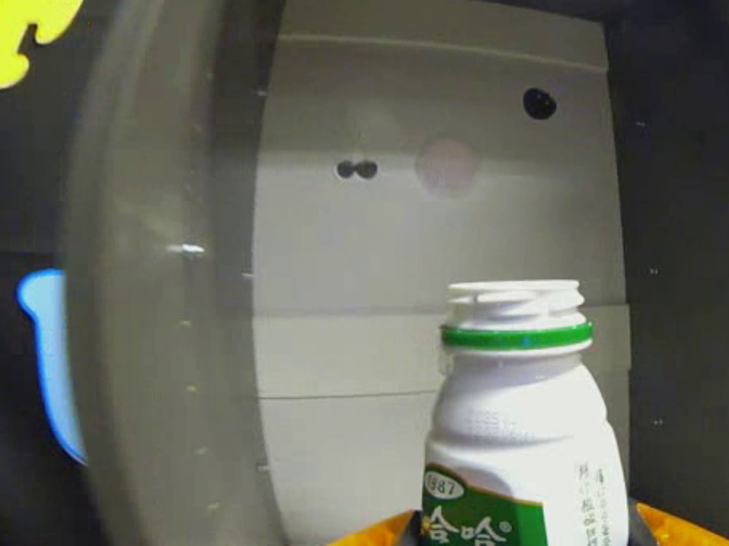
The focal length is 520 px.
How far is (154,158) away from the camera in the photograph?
7.09 inches

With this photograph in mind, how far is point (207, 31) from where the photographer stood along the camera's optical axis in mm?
217

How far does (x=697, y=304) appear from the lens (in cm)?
36.5

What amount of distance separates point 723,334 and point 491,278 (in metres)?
0.221

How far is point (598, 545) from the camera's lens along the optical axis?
0.095m

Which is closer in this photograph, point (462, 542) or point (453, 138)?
point (462, 542)

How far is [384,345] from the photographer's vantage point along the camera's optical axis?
1.501ft

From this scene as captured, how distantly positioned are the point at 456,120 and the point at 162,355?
15.77 inches

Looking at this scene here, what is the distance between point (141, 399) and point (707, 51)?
472 millimetres

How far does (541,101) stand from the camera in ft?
1.623

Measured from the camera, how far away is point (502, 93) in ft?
1.617

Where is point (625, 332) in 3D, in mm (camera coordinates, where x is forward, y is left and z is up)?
(473, -266, -73)

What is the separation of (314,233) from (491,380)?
14.77 inches

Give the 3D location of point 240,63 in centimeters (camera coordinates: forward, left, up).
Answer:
(31.7, 9.3, 15.7)

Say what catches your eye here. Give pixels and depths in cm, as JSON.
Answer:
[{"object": "white green-labelled plastic bottle", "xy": [520, 521], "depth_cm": 9.4}]

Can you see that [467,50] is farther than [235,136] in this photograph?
Yes

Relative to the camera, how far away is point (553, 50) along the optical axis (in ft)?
1.641

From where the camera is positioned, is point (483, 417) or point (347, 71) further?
point (347, 71)
